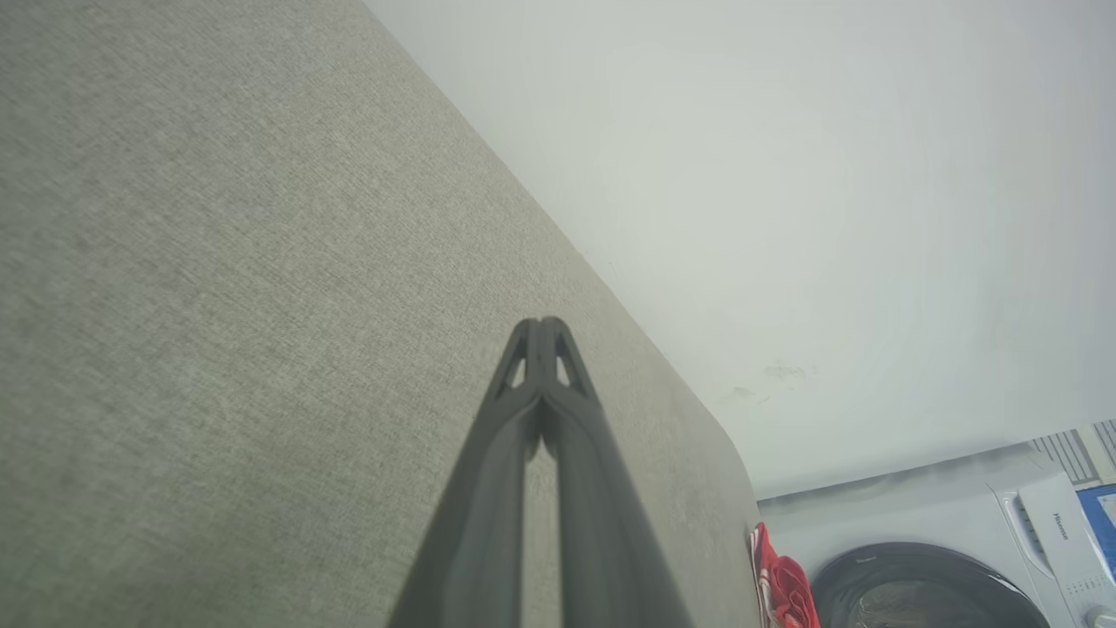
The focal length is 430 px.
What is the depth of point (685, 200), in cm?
64.1
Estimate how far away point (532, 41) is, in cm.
52.5
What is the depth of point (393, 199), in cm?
25.9
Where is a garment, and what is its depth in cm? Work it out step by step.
Pixel: (781, 590)
Edge pixels: (758, 583), (804, 571)
Apparent span = sqrt((804 - 758)^2 + (583 - 571)^2) = 48 px
True span ≈ 5.7 cm
Distance = focal length * true span / apparent span = 430 * 5.7 / 48 = 51.1 cm
